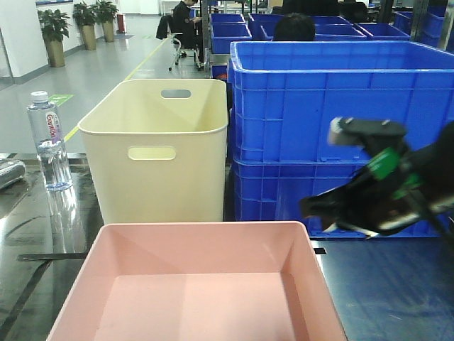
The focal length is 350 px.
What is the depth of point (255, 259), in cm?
58.6
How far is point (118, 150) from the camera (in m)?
0.566
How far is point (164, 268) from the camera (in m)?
0.590
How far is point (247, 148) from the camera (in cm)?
60.3
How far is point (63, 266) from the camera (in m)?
0.621
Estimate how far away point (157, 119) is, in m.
0.910
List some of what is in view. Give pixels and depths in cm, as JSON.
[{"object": "clear water bottle", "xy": [46, 122], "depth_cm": 78.4}, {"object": "cream plastic bin", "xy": [157, 151], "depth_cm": 94.8}]
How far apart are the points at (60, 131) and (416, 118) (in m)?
0.727
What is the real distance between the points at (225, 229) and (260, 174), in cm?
12.2
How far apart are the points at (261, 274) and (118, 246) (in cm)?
24.3
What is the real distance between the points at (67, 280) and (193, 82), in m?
0.532
